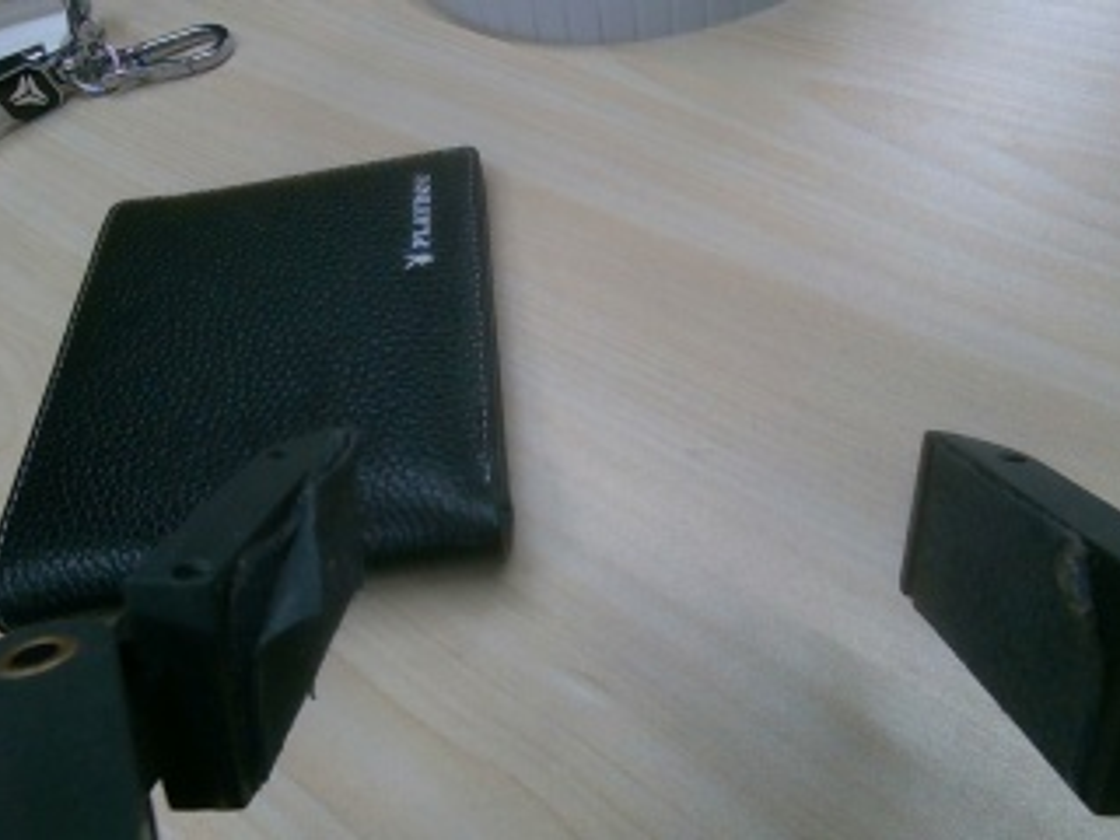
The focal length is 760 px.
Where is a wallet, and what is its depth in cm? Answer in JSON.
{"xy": [281, 320], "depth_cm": 17.1}
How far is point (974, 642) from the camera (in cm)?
8.5
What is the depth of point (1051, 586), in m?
0.073
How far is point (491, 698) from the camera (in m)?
0.137
